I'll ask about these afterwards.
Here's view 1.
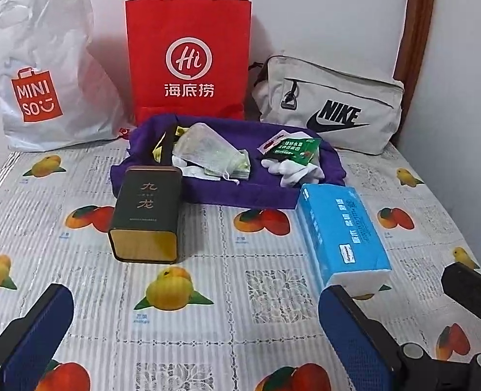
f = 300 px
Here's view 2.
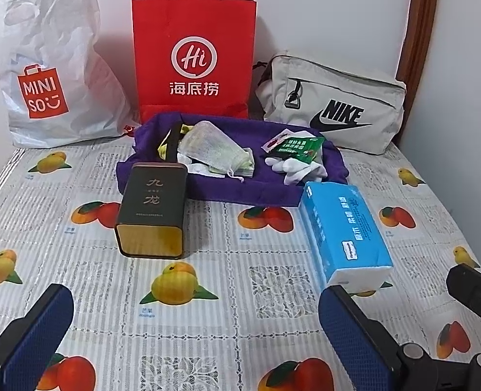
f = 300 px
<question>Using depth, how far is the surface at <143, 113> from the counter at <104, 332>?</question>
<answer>~17.7 in</answer>
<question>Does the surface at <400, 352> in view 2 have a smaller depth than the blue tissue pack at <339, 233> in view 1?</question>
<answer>yes</answer>
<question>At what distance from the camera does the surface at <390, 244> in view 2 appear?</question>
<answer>~17.2 in</answer>
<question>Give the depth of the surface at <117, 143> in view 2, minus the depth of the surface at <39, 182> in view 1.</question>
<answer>4.3 in</answer>
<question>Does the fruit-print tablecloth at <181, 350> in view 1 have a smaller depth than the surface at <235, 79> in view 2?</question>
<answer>yes</answer>
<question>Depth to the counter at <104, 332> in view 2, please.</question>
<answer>~10.6 in</answer>
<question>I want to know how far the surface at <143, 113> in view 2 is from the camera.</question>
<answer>~22.9 in</answer>
